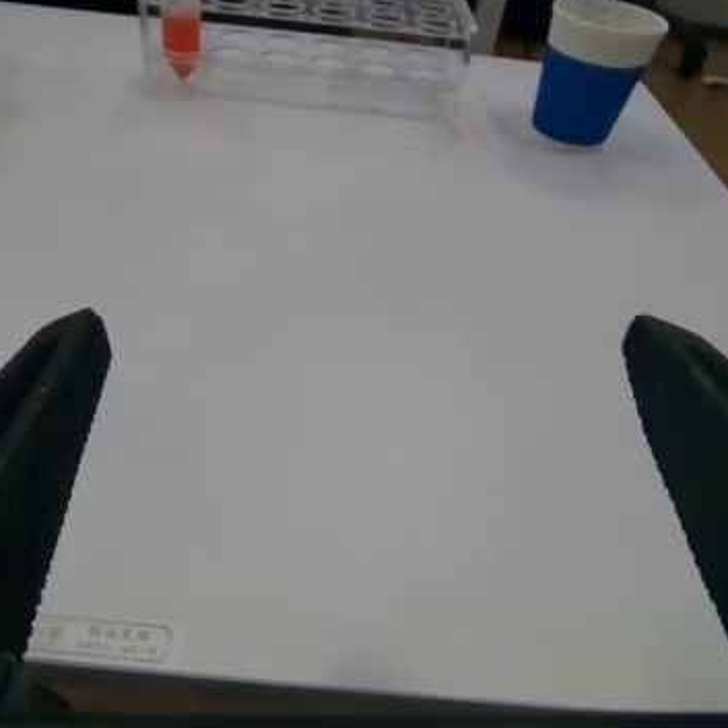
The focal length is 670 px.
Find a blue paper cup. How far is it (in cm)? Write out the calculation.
Pixel: (607, 34)
Opposite edges: (544, 63), (635, 80)
Apparent size = √((635 - 544)² + (80 - 63)²) = 93 px
Real size ≈ 6.2 cm
Distance = focal length · real size / apparent size = 670 · 6.2 / 93 = 44.7 cm
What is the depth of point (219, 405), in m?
0.29
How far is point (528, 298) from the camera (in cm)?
36.8
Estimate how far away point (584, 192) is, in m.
0.46
